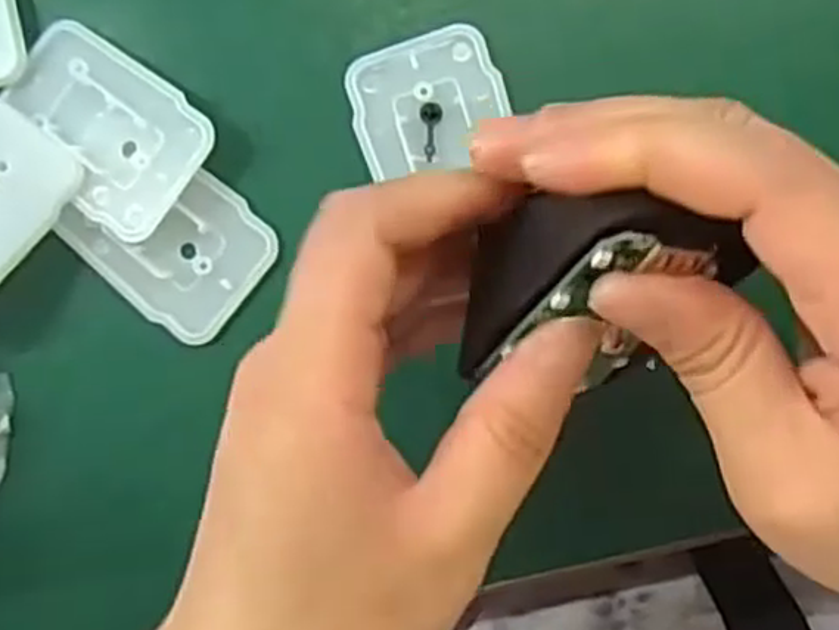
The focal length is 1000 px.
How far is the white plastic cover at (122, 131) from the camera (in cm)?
30.0
